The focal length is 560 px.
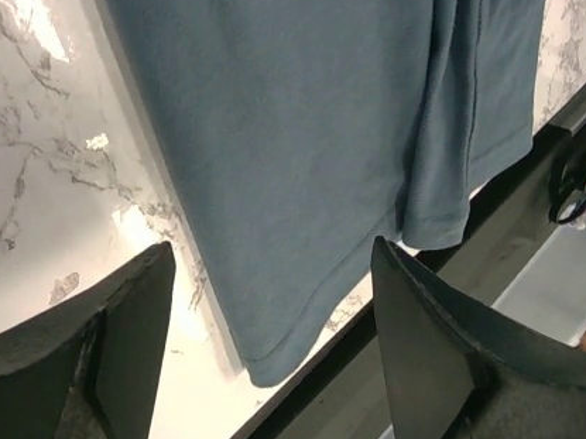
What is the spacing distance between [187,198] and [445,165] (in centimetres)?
12.9

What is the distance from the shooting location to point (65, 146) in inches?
5.47

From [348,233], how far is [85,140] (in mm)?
136

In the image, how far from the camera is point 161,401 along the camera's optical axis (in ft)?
0.708

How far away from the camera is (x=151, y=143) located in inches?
6.22

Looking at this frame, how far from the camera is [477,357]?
7.6cm

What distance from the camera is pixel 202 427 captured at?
0.805 feet

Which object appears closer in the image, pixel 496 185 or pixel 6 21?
pixel 6 21

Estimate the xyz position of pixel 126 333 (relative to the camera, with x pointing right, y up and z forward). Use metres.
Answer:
(-0.031, -0.021, 0.104)

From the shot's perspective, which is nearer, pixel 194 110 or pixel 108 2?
pixel 108 2

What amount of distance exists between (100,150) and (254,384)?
13.3 centimetres

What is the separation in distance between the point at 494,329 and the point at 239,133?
4.42 inches

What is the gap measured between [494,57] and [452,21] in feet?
0.260

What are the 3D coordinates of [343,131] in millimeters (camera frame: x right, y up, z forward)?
(20, 35, 220)

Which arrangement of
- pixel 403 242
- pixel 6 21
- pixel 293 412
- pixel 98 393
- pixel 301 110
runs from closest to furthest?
pixel 98 393, pixel 6 21, pixel 301 110, pixel 403 242, pixel 293 412

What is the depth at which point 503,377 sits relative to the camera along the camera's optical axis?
65 mm

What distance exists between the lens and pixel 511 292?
49.6cm

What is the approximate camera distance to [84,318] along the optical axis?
92mm

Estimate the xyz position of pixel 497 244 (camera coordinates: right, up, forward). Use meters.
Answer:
(0.151, -0.018, 0.414)

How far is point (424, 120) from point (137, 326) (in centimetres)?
16.0

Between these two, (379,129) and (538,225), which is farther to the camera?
(538,225)

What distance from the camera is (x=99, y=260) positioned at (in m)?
0.164

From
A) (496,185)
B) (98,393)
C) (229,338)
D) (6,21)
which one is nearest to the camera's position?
(98,393)
